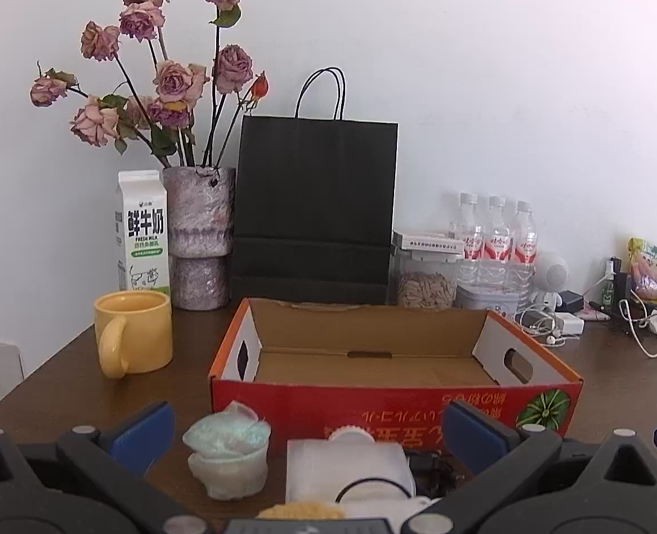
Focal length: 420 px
Length of the straight line joining the surface at column 567, row 414 and the surface at column 78, row 458, in mm? A rough figure will do. Answer: ~389 mm.
If you stretched a string from the surface at column 618, row 174 straight to the surface at column 558, row 180, how long would it be, in mm? A rough figure will do. Answer: ~187 mm.
If I drew a straight line from the surface at column 339, row 74 to the surface at column 195, row 49, how long would it be, in mm? A rough figure will do. Answer: ~280 mm.
Which one is closer to the lens, the surface at column 339, row 74 or the surface at column 78, row 458, in this image? Answer: The surface at column 78, row 458.
Check: the surface at column 558, row 180 nearer than 2000 mm to camera? Answer: Yes.
farther from camera: the surface at column 567, row 414 than the surface at column 137, row 154? Answer: No.
Is the surface at column 618, row 174 more than 1400 mm from where the picture was taken? Answer: No.
